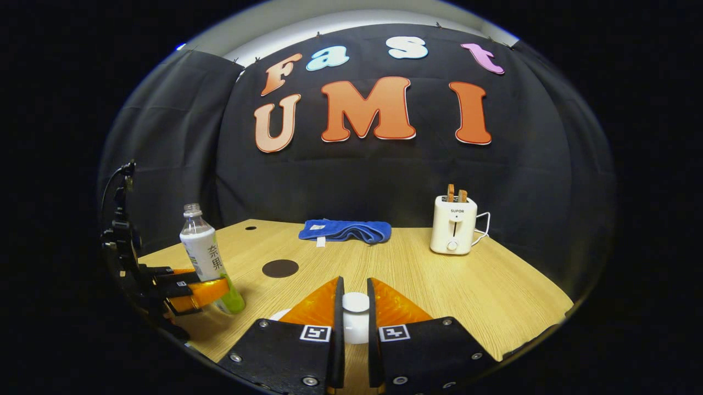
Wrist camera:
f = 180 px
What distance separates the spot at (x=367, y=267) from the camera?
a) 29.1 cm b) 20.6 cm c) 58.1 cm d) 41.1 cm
d
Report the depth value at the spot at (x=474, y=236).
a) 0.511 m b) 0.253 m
a
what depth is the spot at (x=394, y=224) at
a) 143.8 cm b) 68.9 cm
b
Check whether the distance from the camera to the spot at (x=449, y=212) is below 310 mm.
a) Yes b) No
b
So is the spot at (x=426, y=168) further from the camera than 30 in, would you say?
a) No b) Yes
a
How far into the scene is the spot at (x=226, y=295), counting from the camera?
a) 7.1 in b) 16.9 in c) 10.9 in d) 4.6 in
a
